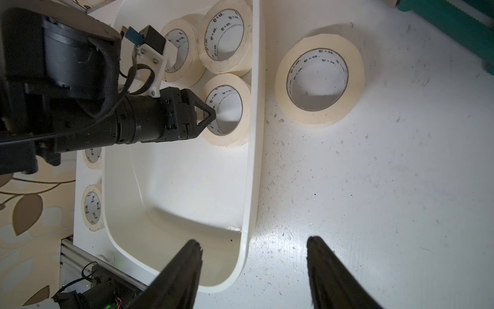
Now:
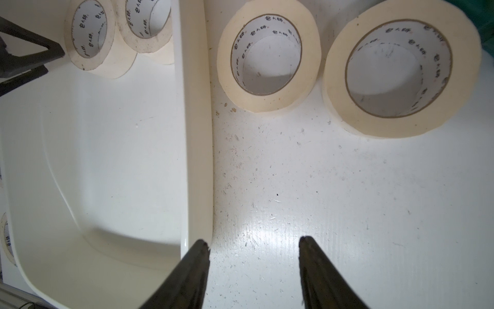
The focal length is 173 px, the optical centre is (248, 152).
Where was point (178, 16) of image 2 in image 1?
[256, 52]
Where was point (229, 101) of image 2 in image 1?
[280, 113]
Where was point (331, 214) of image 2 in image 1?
[363, 215]
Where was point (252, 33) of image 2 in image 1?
[305, 61]
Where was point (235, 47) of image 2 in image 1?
[291, 71]
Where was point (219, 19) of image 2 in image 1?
[276, 47]
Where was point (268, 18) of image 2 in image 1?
[320, 51]
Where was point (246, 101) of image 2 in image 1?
[297, 114]
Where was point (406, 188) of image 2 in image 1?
[436, 199]
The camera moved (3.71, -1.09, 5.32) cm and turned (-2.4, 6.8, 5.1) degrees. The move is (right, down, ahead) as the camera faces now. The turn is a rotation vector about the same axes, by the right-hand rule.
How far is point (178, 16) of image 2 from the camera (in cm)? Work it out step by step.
Match in image 1: (256, 52)
Lens distortion: small, but non-square pixels can throw off triangulation
Estimated depth ≈ 15.2 cm
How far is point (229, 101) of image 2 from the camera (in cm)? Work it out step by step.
Match in image 1: (280, 113)
Lens distortion: small
With the camera's turn undone = (280, 113) rotated by (2.4, -6.8, -5.1) degrees = (255, 104)
Disparity in x = 255 - 229 = 26 px
Pixels from centre = 255 - 248 = 7 px
Depth = (focal length × move right - pixels from centre × move ahead) / disparity = (173 × 3.71 - 7 × 5.32) / 26 = (641.83 - 37.24) / 26 = 604.59 / 26 = 23.3 cm
